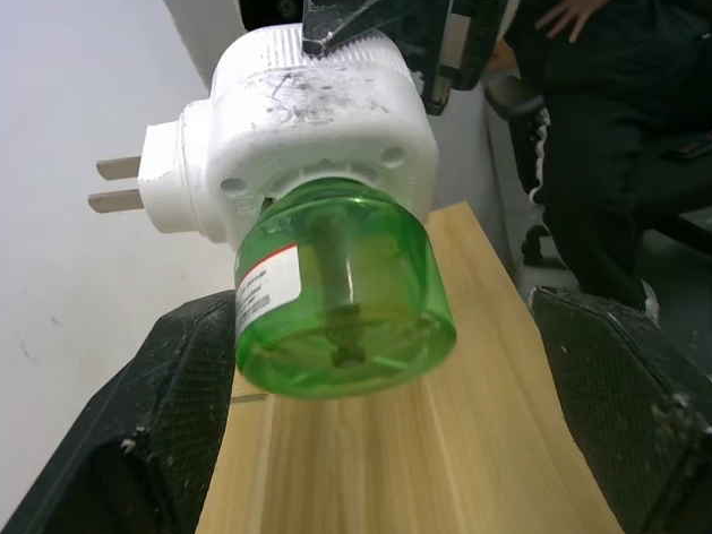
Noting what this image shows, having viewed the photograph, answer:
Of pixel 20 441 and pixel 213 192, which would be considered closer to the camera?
pixel 213 192

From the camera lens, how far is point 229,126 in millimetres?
89

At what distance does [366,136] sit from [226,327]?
0.047 m

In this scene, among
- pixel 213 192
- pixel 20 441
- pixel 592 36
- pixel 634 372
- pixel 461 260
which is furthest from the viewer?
pixel 592 36

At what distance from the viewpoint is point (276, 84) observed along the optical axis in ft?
0.303

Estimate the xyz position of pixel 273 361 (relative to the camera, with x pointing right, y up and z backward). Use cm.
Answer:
(-1.6, -1.8, -8.4)

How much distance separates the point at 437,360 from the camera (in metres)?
0.096

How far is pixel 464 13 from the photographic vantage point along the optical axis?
13.6 centimetres

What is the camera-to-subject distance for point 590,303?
81 millimetres

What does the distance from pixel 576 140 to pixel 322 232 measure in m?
0.898

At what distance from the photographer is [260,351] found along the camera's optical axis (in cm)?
8.2

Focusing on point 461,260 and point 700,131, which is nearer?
point 461,260

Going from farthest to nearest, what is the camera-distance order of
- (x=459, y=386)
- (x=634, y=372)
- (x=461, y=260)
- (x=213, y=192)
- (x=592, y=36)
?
1. (x=592, y=36)
2. (x=461, y=260)
3. (x=459, y=386)
4. (x=213, y=192)
5. (x=634, y=372)

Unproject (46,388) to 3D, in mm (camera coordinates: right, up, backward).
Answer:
(-183, -72, -258)

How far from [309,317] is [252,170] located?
0.035 m

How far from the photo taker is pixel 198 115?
102 mm

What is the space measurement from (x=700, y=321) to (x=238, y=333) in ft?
3.532

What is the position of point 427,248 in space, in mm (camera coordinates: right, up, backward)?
(15, 4, -94)

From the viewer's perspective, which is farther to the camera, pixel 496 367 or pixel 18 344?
pixel 496 367

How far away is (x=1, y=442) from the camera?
0.735 ft

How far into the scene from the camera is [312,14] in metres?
0.098

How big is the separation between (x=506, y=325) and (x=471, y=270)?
83mm

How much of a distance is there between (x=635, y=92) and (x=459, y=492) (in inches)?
34.15
